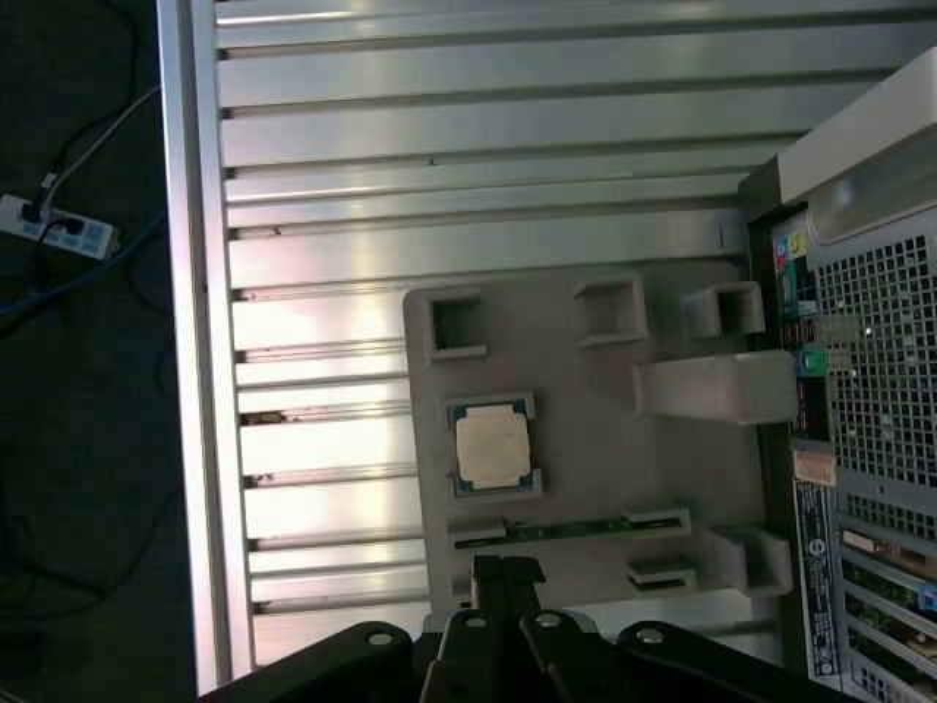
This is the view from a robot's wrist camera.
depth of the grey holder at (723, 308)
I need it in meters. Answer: Around 0.348 meters.
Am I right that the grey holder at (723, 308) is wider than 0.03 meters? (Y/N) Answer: Y.
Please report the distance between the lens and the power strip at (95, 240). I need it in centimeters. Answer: Around 116.2 centimeters.
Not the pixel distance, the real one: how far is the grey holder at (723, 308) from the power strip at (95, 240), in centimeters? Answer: Around 123.5 centimeters.
